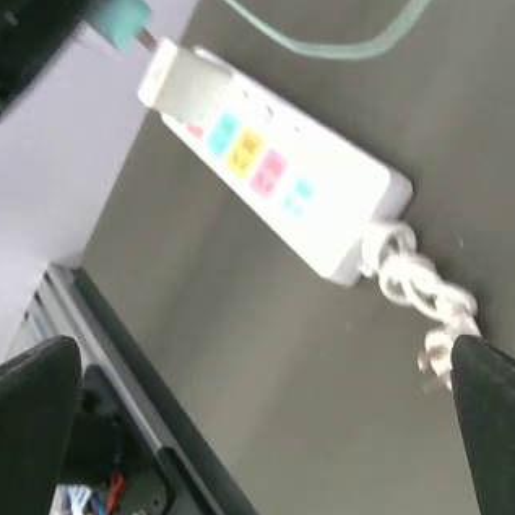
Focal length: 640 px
* **width of the strip located at (281, 192):** 8 cm
* **the strip located at (281, 192) distance from viewpoint:** 45 cm
